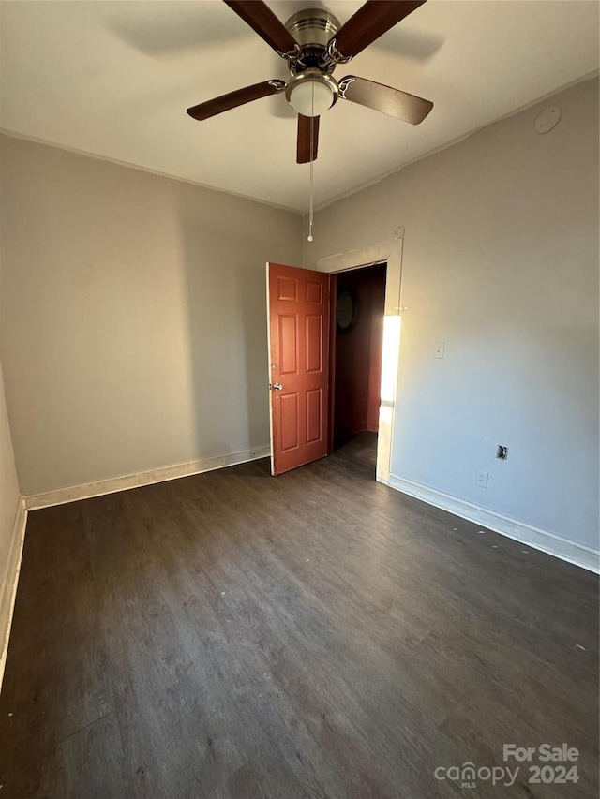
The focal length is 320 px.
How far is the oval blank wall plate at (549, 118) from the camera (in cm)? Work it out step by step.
Endpoints: (559, 107), (536, 133)
True size: about 19.9 cm
Apparent size = sqrt((559 - 536)^2 + (133 - 107)^2) = 35 px
Depth = focal length * true size / apparent size = 320 * 19.9 / 35 = 181.9 cm
